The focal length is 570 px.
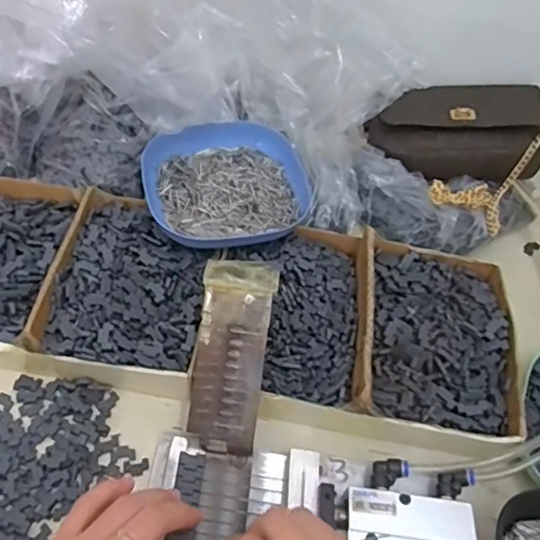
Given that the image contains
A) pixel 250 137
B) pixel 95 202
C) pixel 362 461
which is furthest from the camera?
pixel 250 137

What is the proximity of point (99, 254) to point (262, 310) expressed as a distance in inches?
5.77

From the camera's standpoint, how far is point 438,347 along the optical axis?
464 millimetres

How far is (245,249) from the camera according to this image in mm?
488

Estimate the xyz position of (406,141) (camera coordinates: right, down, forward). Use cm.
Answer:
(13.4, -12.7, 56.7)

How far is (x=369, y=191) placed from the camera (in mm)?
576

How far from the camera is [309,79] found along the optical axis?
0.563 meters

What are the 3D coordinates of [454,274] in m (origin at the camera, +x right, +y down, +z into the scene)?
(0.160, 0.004, 0.505)

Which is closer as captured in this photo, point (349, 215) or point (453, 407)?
point (453, 407)

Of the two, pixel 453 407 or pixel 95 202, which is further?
pixel 95 202

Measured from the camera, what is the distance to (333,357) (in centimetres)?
44.6

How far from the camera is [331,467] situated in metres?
0.420

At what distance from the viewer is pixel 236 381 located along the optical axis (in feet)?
1.339

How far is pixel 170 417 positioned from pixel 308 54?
36.4 cm

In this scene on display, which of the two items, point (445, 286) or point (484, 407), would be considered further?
point (445, 286)

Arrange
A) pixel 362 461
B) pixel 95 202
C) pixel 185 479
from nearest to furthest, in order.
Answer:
pixel 185 479 < pixel 362 461 < pixel 95 202

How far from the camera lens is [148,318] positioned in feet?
1.467

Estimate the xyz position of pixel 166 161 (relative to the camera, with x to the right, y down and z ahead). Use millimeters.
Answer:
(-96, -101, 522)

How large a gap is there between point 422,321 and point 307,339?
9.4 centimetres

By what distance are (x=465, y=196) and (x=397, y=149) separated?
8.0cm

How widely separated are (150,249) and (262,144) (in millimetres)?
159

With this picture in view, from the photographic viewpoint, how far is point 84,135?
528 millimetres

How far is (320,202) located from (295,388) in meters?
0.175
